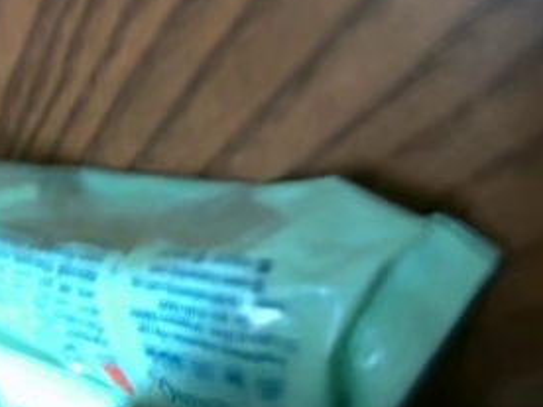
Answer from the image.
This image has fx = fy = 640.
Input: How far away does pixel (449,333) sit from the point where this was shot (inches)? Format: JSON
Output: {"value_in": 3.0}
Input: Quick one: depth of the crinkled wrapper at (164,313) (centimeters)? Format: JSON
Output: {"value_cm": 8.5}
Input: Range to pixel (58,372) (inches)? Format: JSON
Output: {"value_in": 4.1}
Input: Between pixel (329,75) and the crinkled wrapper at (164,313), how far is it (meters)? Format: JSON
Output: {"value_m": 0.038}
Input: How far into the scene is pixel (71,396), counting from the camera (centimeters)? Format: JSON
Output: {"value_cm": 10.4}
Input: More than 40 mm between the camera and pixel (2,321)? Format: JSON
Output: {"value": true}
